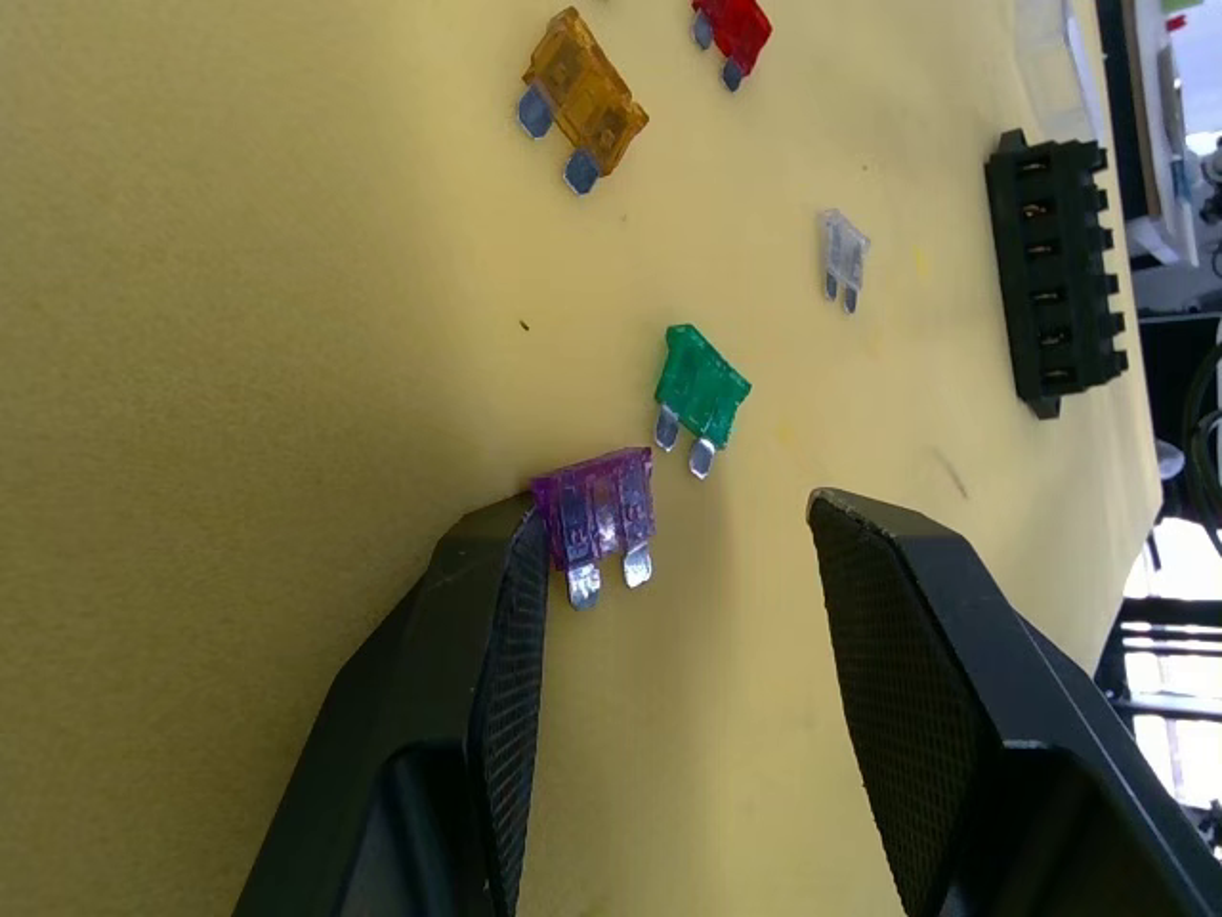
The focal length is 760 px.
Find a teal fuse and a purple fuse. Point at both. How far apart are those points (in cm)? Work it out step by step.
Teal fuse: at (701, 390), depth ≈ 11.9 cm
Purple fuse: at (596, 505), depth ≈ 9.5 cm
Difference across the image ≈ 2.3 cm
Depth difference = 11.9 - 9.5 = 2.4 cm
Distance = sqrt(difference across the image^2 + depth difference^2) = sqrt(2.3^2 + 2.4^2) = 3.3 cm
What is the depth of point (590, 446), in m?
0.105
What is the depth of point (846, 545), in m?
0.087
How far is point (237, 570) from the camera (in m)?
0.071
